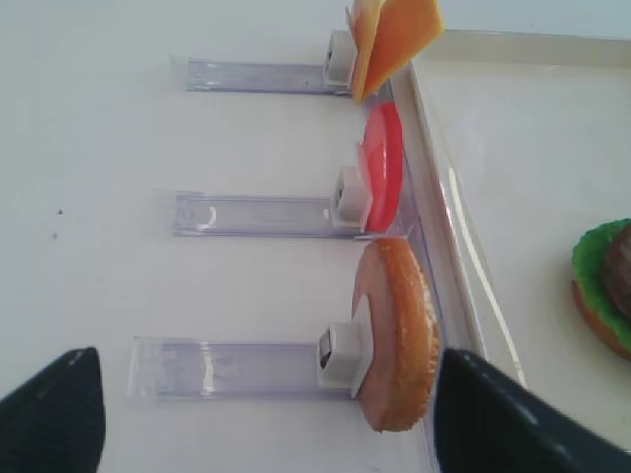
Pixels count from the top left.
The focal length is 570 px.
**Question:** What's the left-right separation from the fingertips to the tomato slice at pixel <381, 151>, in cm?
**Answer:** I'd say 7.2cm to the right.

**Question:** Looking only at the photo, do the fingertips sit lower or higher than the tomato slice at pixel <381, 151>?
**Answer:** The fingertips are lower in the photo.

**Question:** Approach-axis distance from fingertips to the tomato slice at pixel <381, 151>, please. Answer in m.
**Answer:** Around 0.237m forward.

